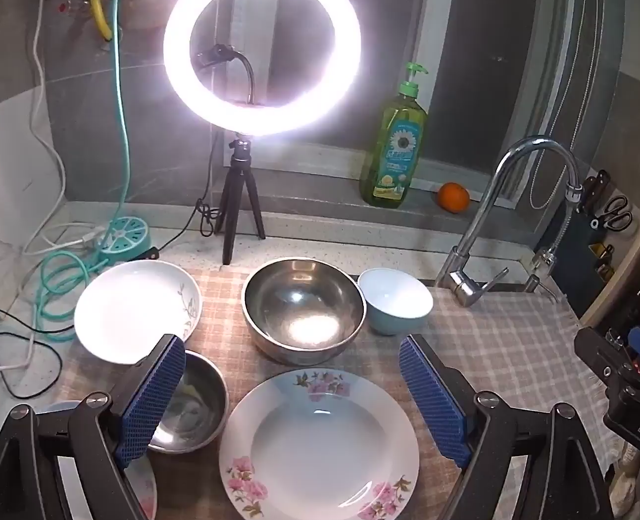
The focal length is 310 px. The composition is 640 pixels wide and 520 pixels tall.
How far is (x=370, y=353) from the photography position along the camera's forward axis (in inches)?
15.16

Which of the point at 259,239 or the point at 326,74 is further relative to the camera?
the point at 259,239

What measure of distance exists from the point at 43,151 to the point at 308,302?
1.908 ft

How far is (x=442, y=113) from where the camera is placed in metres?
0.610

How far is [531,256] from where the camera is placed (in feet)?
2.174

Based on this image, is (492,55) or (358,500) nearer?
(358,500)

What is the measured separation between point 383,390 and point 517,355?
0.924 feet

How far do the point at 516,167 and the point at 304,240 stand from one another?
63.7cm

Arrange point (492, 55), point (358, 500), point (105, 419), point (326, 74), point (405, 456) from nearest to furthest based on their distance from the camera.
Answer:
point (105, 419)
point (358, 500)
point (405, 456)
point (326, 74)
point (492, 55)

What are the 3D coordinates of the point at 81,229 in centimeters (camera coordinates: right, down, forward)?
(-50.7, -6.5, 50.2)

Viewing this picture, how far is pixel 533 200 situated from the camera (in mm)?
667

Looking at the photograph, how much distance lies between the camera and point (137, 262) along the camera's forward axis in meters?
0.390

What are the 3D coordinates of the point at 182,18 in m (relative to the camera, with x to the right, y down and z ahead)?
(-0.157, -0.293, 0.253)

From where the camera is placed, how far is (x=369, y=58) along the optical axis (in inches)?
20.29

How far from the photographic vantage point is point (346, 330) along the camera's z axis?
0.362m

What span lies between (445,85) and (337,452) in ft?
2.311

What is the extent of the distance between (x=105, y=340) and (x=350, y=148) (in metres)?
0.585

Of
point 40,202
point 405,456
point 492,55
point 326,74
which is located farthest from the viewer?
point 492,55

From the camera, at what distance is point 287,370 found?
0.347 m

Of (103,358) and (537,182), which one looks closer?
(103,358)

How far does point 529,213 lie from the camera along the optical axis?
68.2 cm

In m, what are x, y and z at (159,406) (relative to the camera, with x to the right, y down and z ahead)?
(-0.052, 0.049, 0.081)

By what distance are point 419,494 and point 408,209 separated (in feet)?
1.671
